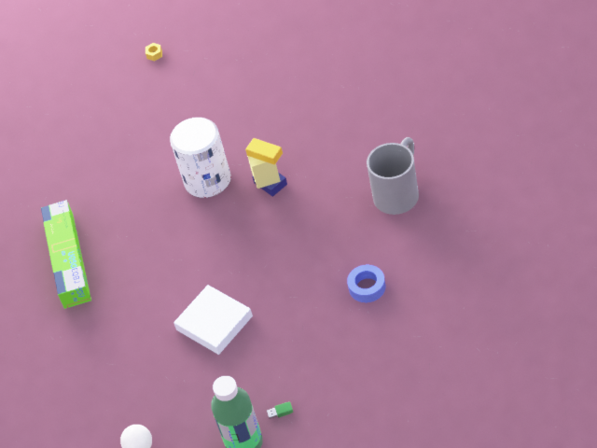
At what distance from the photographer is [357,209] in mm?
2315

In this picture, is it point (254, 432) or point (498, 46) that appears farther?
point (498, 46)

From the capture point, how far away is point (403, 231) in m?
2.277

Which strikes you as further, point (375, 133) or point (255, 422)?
point (375, 133)

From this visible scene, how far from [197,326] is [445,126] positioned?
51.3 centimetres

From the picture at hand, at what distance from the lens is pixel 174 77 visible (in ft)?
8.351

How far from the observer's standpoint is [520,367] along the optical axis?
6.895 ft

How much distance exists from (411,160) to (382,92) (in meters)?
0.237

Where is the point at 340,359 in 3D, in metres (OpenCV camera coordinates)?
(0.058, 0.190, 2.153)

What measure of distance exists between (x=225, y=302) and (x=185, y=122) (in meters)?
0.295

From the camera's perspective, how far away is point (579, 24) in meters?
2.482

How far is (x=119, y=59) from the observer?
259.2cm

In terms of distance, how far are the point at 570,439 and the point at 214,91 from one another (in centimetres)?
85.7

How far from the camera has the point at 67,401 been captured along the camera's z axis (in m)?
2.178

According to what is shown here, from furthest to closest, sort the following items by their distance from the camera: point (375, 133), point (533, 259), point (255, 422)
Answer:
point (375, 133), point (533, 259), point (255, 422)

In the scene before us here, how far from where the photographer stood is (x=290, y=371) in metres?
2.154

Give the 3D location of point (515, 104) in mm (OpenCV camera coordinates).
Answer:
(338, -187, 2398)

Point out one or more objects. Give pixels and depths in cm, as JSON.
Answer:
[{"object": "mug", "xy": [394, 176], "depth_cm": 223.5}, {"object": "box", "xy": [65, 254], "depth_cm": 229.8}]
